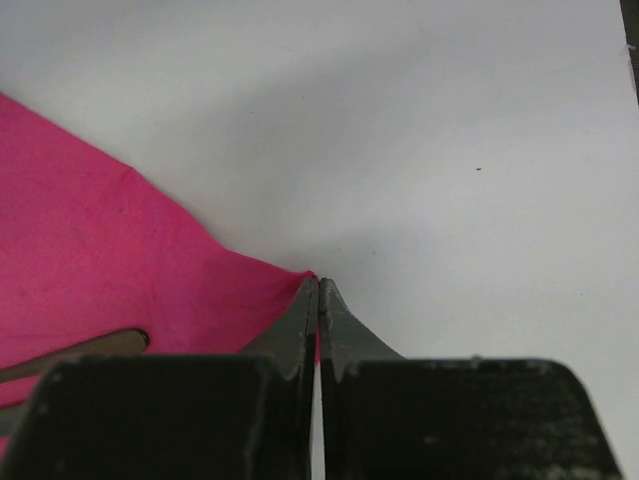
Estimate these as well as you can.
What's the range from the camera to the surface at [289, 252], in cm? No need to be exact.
Around 15 cm.
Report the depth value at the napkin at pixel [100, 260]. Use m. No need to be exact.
Around 0.16 m.
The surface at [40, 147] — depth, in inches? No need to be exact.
Roughly 6 in from the viewpoint.
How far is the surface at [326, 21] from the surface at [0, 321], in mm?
Roughly 185 mm.
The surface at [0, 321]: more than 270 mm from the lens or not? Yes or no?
No
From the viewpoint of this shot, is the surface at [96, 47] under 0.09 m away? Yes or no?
No
